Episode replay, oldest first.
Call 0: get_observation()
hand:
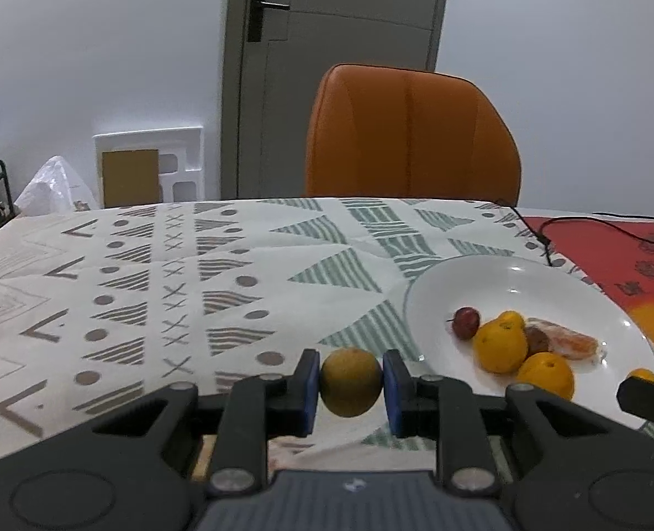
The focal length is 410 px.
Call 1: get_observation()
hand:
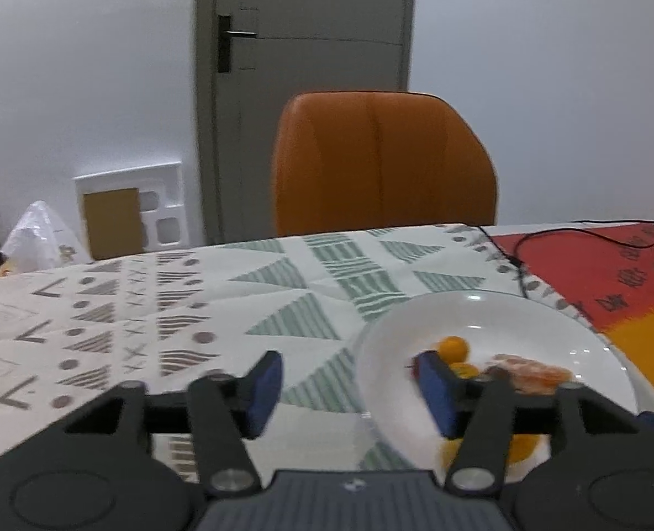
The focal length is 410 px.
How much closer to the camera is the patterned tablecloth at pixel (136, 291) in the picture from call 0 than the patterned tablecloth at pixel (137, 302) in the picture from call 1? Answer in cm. 5.6 cm
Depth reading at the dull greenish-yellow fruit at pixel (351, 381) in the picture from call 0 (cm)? Approximately 12.6 cm
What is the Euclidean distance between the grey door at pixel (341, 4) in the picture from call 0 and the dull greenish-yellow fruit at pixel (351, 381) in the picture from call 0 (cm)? Approximately 164.4 cm
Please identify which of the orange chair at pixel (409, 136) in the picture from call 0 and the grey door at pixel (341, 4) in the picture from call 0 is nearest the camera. The orange chair
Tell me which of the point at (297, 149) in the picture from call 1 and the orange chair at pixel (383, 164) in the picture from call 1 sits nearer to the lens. The point at (297, 149) in the picture from call 1
